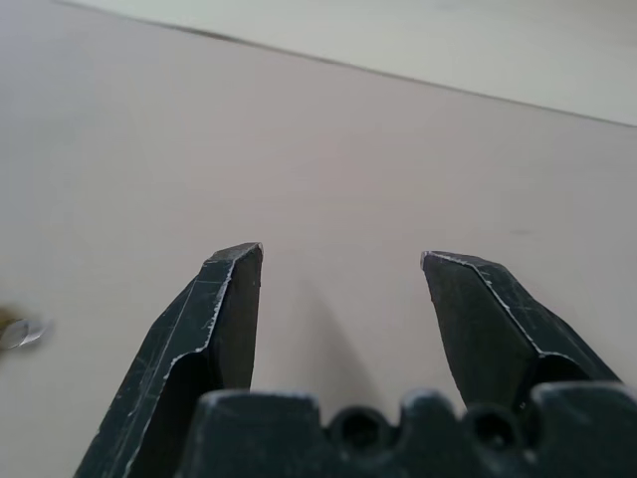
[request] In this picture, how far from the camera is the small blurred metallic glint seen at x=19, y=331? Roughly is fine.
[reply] approximately 15 cm
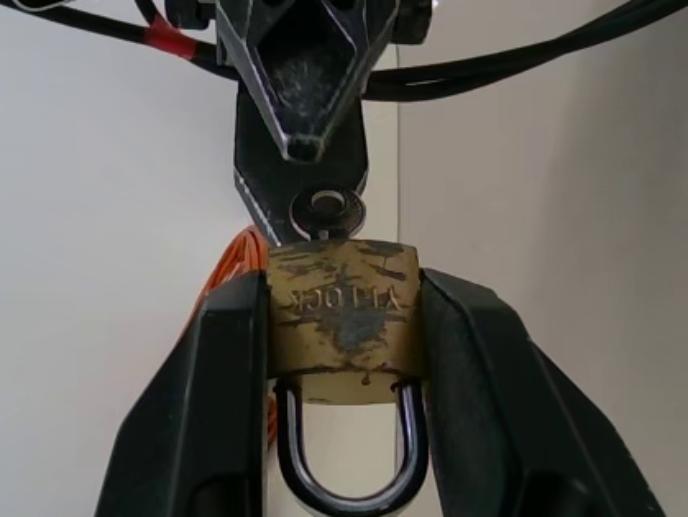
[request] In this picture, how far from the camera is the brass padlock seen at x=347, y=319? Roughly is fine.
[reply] approximately 9 cm
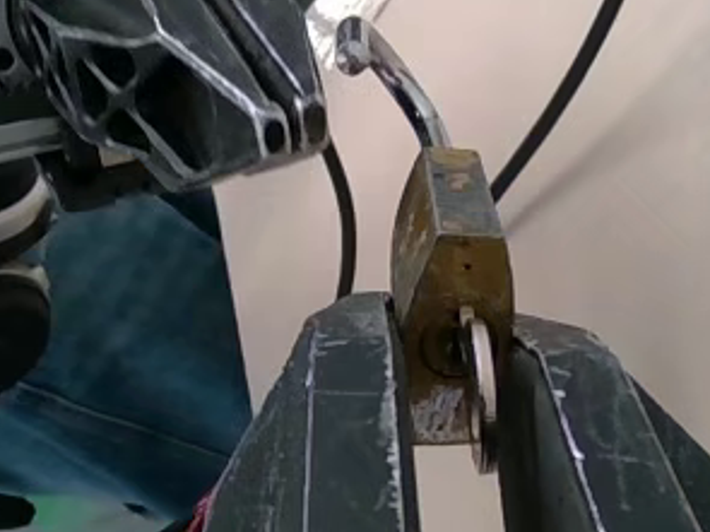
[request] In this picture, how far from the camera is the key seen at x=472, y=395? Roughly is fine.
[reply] approximately 9 cm
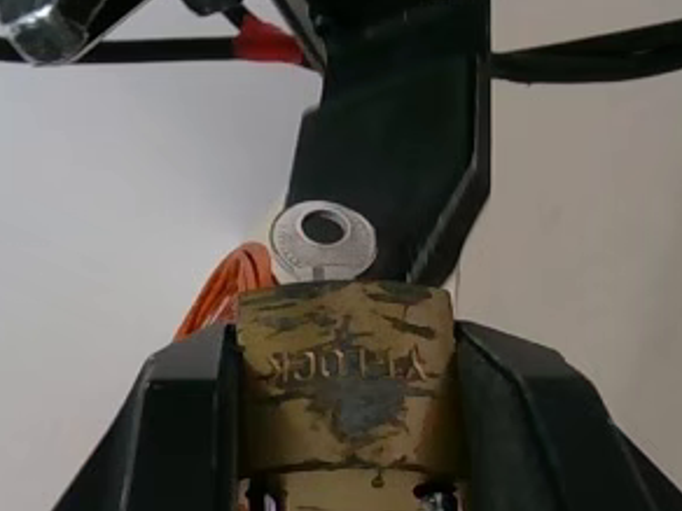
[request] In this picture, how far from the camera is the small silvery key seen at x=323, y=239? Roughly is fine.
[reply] approximately 11 cm
